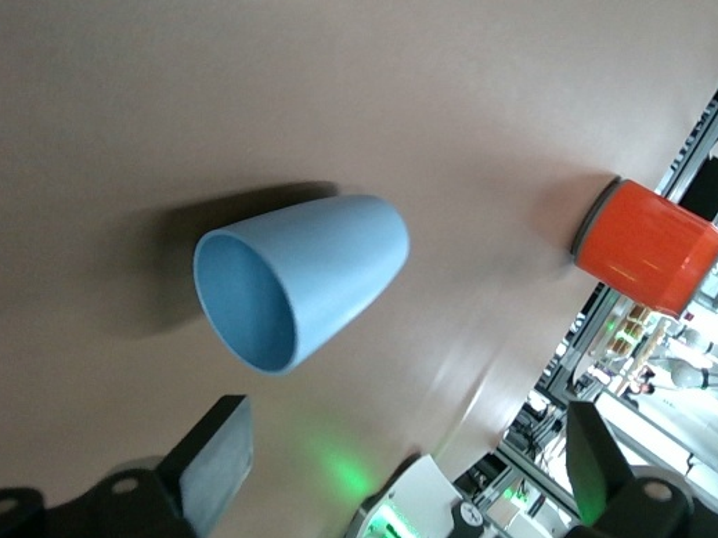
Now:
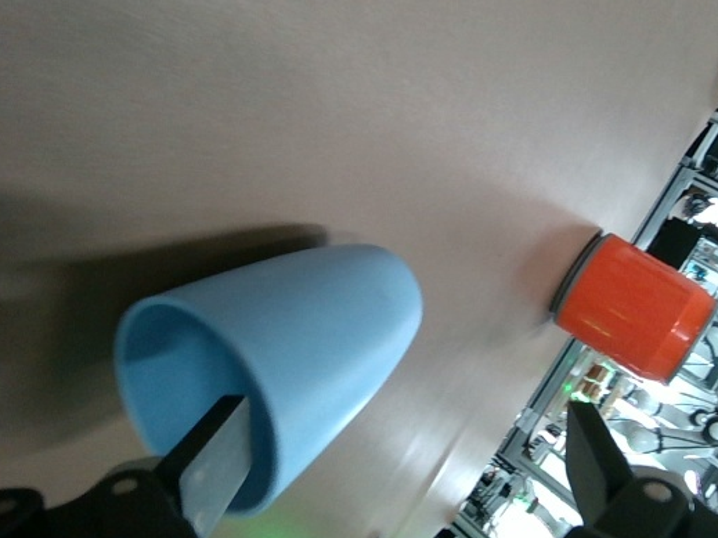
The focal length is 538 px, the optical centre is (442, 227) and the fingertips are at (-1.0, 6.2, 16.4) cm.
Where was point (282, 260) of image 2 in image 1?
[300, 207]
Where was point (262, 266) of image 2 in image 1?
[284, 211]
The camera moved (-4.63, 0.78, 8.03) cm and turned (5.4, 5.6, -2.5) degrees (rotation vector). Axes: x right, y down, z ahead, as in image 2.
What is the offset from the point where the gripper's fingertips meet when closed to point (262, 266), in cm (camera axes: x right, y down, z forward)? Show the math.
Match in image 1: (284, 211)
Lens distortion: small
Without the rotation = (284, 211) rotated by (-5.4, -5.6, 2.5) degrees = (225, 254)
Shift in x = 225 - 262 = -37 px
Pixels from centre = 225 - 442 = -217 px
Depth = (focal length × move right - pixels from centre × move ahead) / shift = (538 × (-4.63) - (-217) × 8.03) / (-37) = (-2490.94 - (-1742.51)) / (-37) = -748.43 / (-37) = 20.2 cm
Right of the camera = (x - centre x) × depth / focal length = (262 - 442) × 20.2 / 538 = -6.8 cm
Down from the camera = (y - centre y) × depth / focal length = (266 - 227) × 20.2 / 538 = 1.5 cm
From the fingertips = (right, down, depth) - fingertips = (-6.8, 1.5, 20.2) - (-1.0, 6.2, 16.4) = (-5.8, -4.7, 3.8) cm
Between the fingers? no
